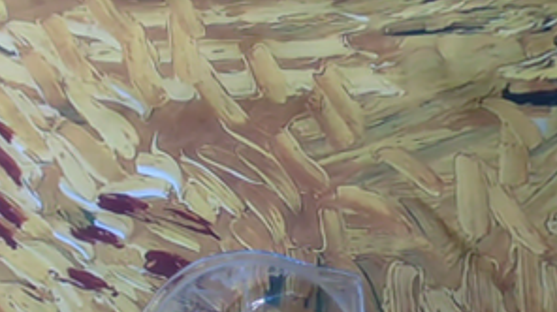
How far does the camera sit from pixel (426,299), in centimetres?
Approximately 38.7 centimetres.
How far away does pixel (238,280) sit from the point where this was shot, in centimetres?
Approximately 39.8 centimetres.
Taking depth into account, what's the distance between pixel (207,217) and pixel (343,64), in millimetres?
Approximately 98 millimetres.
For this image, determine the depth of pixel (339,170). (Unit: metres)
Approximately 0.403 metres.
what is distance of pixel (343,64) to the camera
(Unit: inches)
Approximately 16.2 inches.
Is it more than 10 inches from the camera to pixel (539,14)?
Yes.
